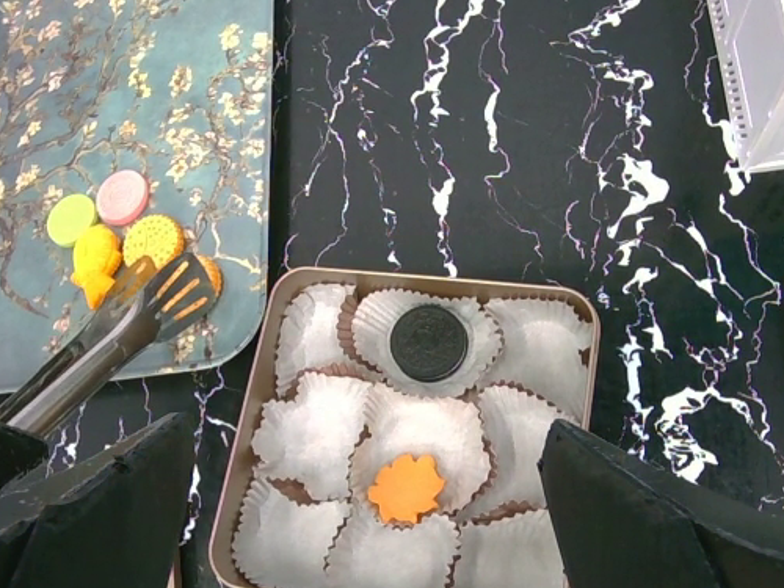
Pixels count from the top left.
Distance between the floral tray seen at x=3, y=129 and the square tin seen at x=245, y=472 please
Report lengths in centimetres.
About 41.6 cm.
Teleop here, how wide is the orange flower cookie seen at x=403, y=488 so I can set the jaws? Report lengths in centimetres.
4.0 cm, roughly.
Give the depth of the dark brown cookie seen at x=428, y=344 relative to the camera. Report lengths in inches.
14.5 in from the camera.
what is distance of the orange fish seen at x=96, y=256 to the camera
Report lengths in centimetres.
I'd say 45.0 cm.
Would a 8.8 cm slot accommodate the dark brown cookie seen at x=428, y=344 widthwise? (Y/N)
Y
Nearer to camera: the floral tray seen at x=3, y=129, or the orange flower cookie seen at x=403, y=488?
The nearer one is the orange flower cookie.
